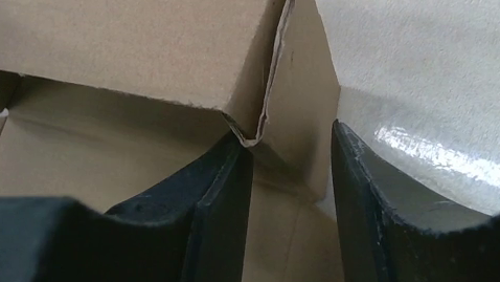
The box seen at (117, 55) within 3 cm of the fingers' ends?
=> No
